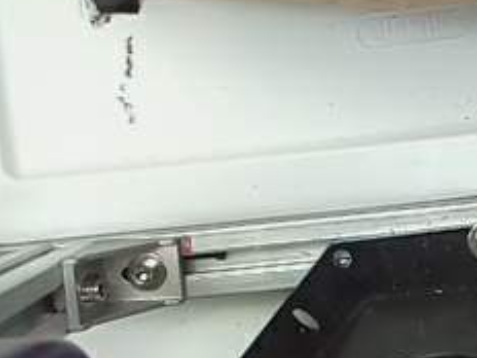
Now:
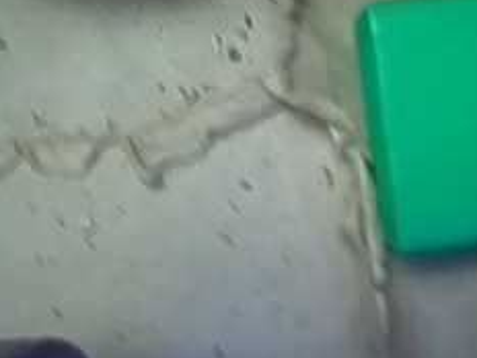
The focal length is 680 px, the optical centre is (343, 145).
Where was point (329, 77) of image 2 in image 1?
out of view
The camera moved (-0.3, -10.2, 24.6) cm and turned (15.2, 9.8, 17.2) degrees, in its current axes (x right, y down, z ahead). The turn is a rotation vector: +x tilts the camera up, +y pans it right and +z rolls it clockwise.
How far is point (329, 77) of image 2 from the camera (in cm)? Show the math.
In image 1: out of view, so can't triangulate
Estimated depth ≈ 9.8 cm
